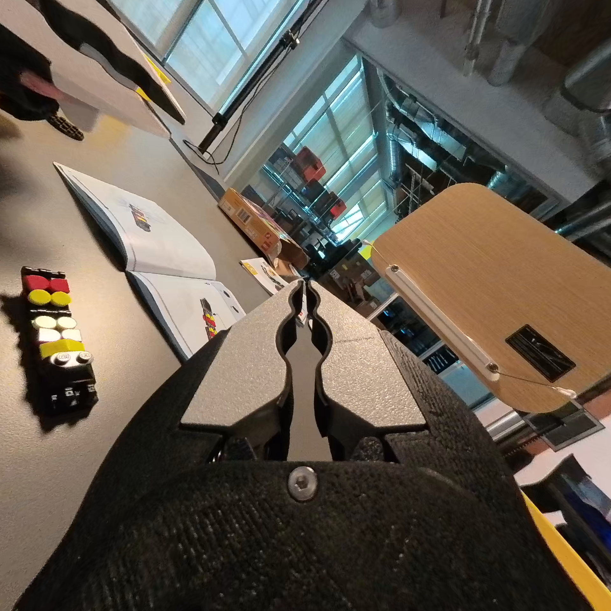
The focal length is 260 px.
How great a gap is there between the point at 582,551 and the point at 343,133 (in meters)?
5.749

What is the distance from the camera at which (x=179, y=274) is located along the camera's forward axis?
24.6cm

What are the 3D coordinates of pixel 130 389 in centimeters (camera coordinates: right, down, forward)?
(-9.6, 4.6, 14.0)

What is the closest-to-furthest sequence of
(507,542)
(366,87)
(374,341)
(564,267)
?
(507,542)
(374,341)
(564,267)
(366,87)

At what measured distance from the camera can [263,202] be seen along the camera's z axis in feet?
12.638

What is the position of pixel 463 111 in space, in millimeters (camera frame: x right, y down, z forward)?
(1513, -1861, 2455)

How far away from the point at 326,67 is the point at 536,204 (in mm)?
3116

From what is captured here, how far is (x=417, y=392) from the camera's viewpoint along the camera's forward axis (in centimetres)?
7.2

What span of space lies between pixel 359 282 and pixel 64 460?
4.177 metres

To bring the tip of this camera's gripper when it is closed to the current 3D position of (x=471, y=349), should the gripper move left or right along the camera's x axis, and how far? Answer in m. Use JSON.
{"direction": "right", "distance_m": 0.223}

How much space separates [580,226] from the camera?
7.817 ft

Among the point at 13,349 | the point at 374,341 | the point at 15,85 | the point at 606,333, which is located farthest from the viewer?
the point at 606,333

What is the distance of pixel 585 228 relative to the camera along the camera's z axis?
2.351m

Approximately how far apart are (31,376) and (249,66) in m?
3.970

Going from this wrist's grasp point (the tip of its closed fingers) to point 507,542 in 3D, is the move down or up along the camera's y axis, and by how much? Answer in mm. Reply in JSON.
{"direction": "down", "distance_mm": 54}

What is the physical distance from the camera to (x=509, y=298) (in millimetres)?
372

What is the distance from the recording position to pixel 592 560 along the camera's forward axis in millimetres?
1527

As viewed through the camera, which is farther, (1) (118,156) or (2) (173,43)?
(2) (173,43)

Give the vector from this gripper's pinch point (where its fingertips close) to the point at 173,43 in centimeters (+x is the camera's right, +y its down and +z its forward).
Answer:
(-120.1, -237.3, 218.1)

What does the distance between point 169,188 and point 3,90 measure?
237 millimetres

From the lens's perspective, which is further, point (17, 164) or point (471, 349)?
point (471, 349)

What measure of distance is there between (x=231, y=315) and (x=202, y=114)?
361.4cm

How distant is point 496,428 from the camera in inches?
146.75

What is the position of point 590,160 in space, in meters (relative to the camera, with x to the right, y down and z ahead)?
(2.246, -1.144, 2.018)

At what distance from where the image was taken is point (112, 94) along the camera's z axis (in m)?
0.166

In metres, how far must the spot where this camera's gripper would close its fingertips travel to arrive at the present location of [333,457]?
0.175

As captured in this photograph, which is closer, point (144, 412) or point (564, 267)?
point (144, 412)
